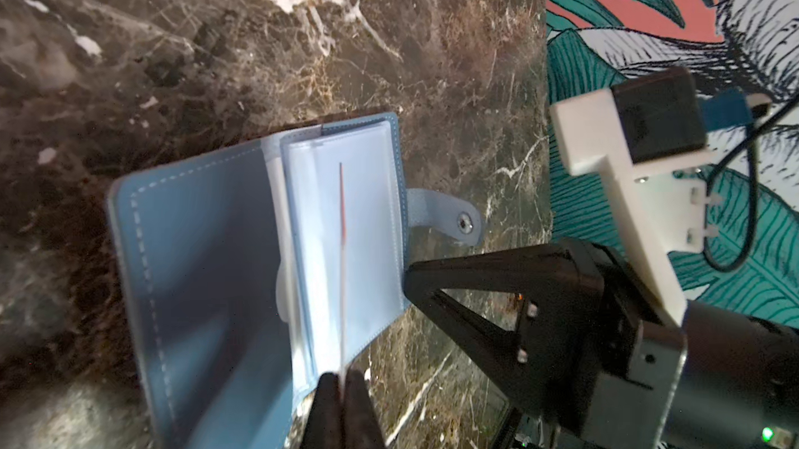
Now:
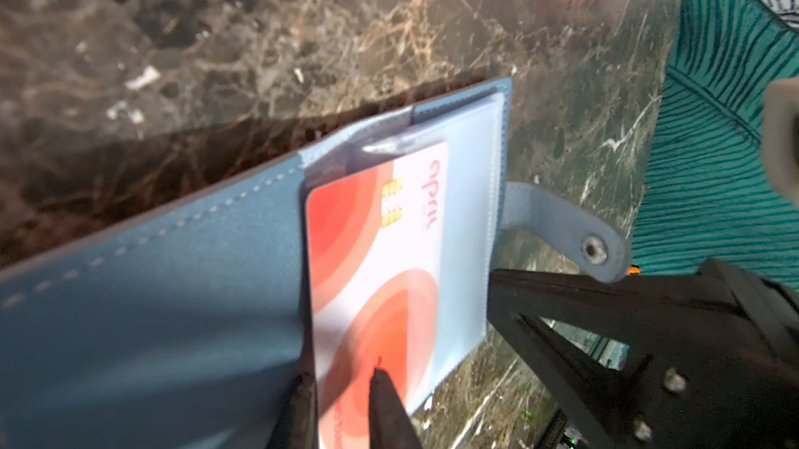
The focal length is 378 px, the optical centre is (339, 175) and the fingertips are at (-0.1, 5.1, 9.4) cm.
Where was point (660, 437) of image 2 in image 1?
[531, 354]
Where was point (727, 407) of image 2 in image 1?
[560, 317]
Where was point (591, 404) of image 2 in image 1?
[493, 352]
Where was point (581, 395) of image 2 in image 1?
[485, 347]
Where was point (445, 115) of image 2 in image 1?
[345, 131]
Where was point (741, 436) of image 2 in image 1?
[573, 341]
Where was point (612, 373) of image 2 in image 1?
[508, 332]
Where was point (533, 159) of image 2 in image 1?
[431, 177]
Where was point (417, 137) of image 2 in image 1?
[325, 141]
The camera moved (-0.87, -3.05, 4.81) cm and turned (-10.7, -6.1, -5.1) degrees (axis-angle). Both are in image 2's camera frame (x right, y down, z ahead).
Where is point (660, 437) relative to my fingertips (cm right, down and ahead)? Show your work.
Same point in image 1: (531, 354)
Lens distortion: small
With the camera's turn undone = (531, 354) rotated by (10.7, 6.1, 5.1) degrees = (554, 299)
Parallax in y = 299 − 437 = -138 px
Pixels from centre = 299 − 175 = 124 px
Depth = (focal length × move down − pixels from centre × move ahead) ÷ parallax = (378 × (-3.05) − 124 × 4.81) ÷ (-138) = (-1152.9 − 596.44) ÷ (-138) = -1749.34 ÷ (-138) = 12.7 cm
Right of the camera ≈ 10.9 cm
Down from the camera ≈ 8.3 cm
Offset = (right, down, depth) − fingertips = (10.9, 8.3, 12.7) − (-0.1, 5.1, 9.4) = (11.0, 3.2, 3.3) cm
Between the fingers? no
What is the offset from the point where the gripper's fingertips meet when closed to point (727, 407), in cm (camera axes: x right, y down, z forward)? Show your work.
Same point in image 1: (560, 317)
Lens distortion: small
With the camera's turn undone = (560, 317) rotated by (10.7, 6.1, 5.1) degrees = (592, 268)
Parallax in y = 268 − 407 = -139 px
Pixels from centre = 268 − 175 = 93 px
Depth = (focal length × move down − pixels from centre × move ahead) ÷ parallax = (378 × (-3.05) − 93 × 4.81) ÷ (-139) = (-1152.9 − 447.33) ÷ (-139) = -1600.23 ÷ (-139) = 11.5 cm
Right of the camera ≈ 11.9 cm
Down from the camera ≈ 6.6 cm
Offset = (right, down, depth) − fingertips = (11.9, 6.6, 11.5) − (-0.1, 5.1, 9.4) = (12.0, 1.5, 2.1) cm
Between the fingers? no
